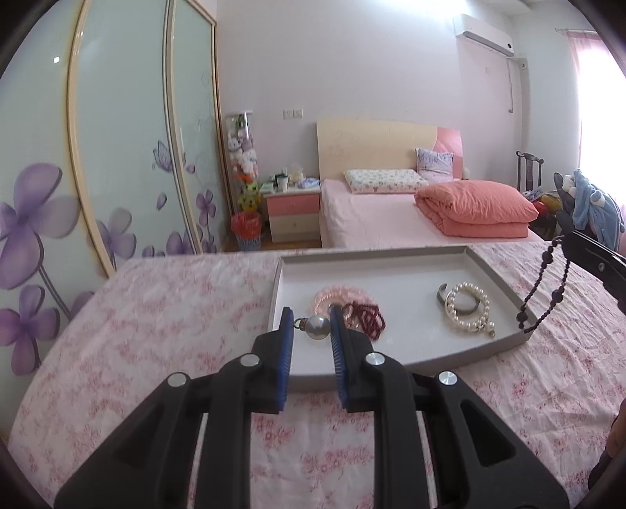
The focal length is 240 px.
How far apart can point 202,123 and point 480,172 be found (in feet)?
9.343

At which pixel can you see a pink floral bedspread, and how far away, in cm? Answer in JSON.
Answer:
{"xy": [157, 333], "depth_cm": 26.8}

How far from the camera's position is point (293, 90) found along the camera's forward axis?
1780 millimetres

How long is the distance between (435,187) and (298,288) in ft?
4.170

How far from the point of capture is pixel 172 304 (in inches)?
12.65

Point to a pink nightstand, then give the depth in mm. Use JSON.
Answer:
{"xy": [294, 211], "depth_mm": 1977}

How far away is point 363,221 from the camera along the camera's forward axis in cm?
133.4

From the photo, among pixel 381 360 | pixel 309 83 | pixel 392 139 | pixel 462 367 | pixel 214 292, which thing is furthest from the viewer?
pixel 392 139

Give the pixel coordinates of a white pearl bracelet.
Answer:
(467, 307)

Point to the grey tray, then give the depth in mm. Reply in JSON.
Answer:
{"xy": [417, 342], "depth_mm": 242}

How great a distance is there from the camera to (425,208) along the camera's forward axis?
4.562 feet

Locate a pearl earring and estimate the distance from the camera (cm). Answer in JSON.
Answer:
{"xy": [317, 327], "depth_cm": 12.0}

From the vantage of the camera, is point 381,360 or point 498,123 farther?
point 498,123

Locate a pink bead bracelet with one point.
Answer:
[333,295]

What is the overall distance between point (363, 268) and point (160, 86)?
151.6cm

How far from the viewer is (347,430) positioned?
166 millimetres

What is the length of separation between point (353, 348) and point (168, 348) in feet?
0.879

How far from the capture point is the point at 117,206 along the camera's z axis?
76.9 centimetres

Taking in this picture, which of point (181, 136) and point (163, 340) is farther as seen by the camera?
point (181, 136)

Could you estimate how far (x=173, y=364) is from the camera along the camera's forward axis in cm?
22.6

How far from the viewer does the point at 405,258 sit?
371 millimetres

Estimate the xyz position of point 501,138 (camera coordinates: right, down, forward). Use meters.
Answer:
(2.237, -1.387, 1.913)

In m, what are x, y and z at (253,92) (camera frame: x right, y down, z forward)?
(-0.533, -1.470, 1.768)
